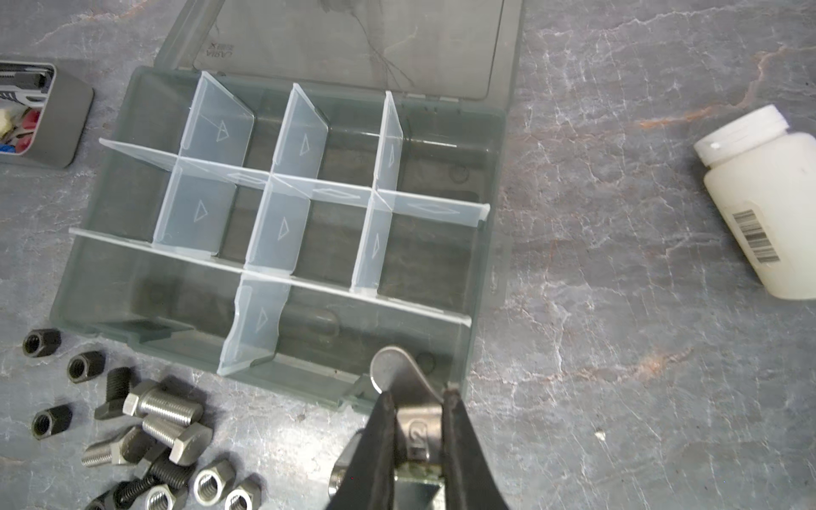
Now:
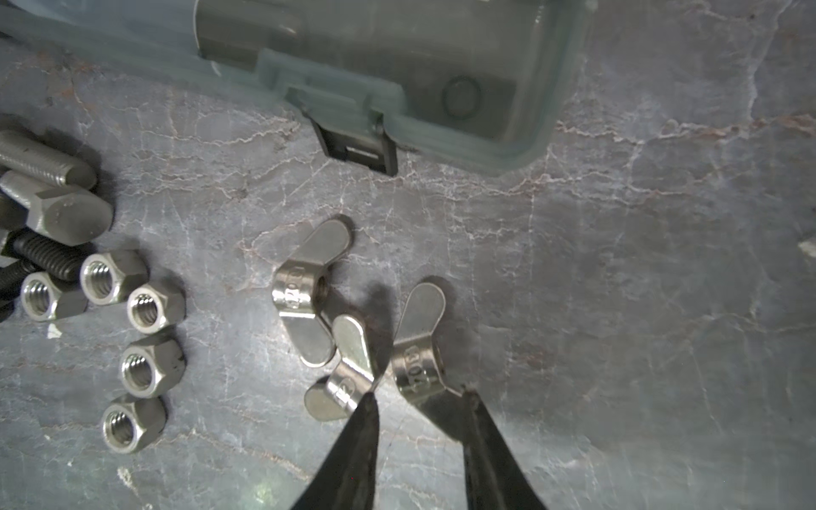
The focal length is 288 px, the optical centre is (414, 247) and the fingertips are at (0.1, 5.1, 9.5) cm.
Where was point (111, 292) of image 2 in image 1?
[215, 496]
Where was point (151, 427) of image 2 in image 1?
out of view
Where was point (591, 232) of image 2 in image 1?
[499, 432]
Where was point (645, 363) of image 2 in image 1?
[538, 507]
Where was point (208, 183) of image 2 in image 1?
[280, 411]
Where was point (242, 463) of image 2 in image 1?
out of view
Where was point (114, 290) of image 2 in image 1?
[217, 495]
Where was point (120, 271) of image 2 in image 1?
[222, 480]
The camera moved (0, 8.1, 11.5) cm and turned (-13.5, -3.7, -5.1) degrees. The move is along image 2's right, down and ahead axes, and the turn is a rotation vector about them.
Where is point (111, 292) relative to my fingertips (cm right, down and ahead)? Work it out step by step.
In image 1: (215, 496)
Lens distortion: small
Without the rotation = (215, 496) rotated by (13.5, 3.7, 5.1) degrees = (252, 376)
Shift in x = 252 − 111 = 141 px
Pixels from centre = 252 − 414 = -162 px
Depth = (focal length × move right − pixels from centre × move ahead) ÷ shift = (288 × 0 − (-162) × 11.5) ÷ 141 = (0 − (-1863)) ÷ 141 = 1863 ÷ 141 = 13.2 cm
Right of the camera ≈ -13.9 cm
Down from the camera ≈ 1.9 cm
Offset = (right, down, depth) − fingertips = (-13.9, 1.9, 13.2) − (0.1, 5.1, 9.5) = (-14.0, -3.2, 3.7) cm
If I closed now, would that point be between the fingertips? no
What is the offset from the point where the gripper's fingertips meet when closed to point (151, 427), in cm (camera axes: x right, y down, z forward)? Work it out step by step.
In image 1: out of view, so can't triangulate
Estimated depth ≈ 14.0 cm
Right of the camera ≈ -12.8 cm
Down from the camera ≈ 8.2 cm
Offset = (right, down, depth) − fingertips = (-12.8, 8.2, 14.0) − (0.1, 5.1, 9.5) = (-12.9, 3.1, 4.5) cm
If I closed now, would that point be between the fingertips? no
